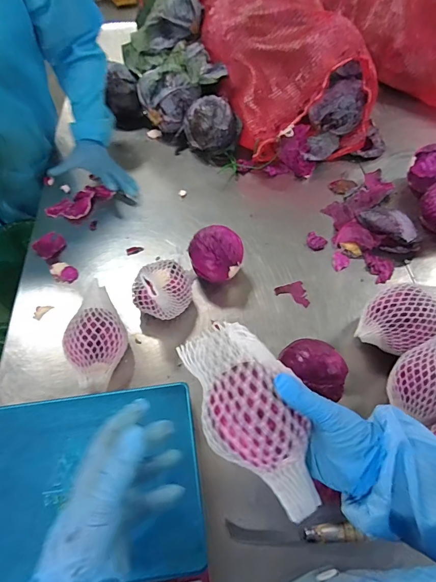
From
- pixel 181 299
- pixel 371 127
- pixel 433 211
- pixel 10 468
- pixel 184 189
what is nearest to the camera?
pixel 10 468

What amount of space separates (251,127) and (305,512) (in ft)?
2.643

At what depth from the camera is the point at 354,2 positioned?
1187 mm

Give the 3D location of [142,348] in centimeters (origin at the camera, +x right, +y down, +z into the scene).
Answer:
(-13.7, 10.4, 69.9)

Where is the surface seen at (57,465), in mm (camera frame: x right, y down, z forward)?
(-201, 219, 485)

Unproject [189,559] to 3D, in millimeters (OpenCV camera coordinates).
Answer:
(-32, 300, 431)

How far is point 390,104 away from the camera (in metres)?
1.145

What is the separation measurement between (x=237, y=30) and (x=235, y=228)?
539 mm

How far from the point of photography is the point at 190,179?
0.937 metres

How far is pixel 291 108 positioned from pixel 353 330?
0.557m

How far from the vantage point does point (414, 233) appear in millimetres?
826

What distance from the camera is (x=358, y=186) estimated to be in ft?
3.059

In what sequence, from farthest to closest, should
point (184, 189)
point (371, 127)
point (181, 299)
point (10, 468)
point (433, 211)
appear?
point (371, 127) > point (184, 189) > point (433, 211) > point (181, 299) > point (10, 468)

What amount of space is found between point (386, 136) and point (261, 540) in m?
1.014

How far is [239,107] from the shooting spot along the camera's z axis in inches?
38.21

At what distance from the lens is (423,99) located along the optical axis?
114.5 centimetres

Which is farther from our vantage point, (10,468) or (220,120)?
(220,120)

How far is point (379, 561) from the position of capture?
0.525 m

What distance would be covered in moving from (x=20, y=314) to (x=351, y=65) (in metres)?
0.954

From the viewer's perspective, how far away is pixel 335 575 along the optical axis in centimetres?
35.0

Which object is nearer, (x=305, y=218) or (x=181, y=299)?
(x=181, y=299)

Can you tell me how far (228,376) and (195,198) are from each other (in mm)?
633

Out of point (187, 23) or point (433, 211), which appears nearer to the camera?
point (433, 211)
